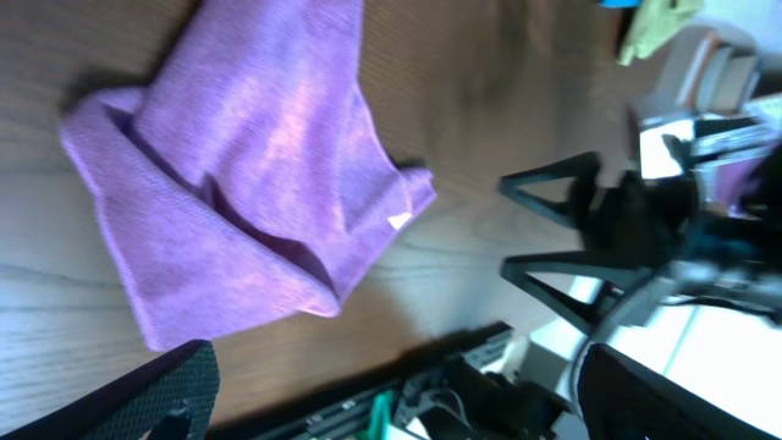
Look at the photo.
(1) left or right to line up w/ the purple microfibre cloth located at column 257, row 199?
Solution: left
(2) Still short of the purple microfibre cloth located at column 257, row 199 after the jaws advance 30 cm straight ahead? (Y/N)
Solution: N
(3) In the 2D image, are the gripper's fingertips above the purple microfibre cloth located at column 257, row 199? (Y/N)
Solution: N
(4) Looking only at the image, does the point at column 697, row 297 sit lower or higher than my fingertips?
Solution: higher
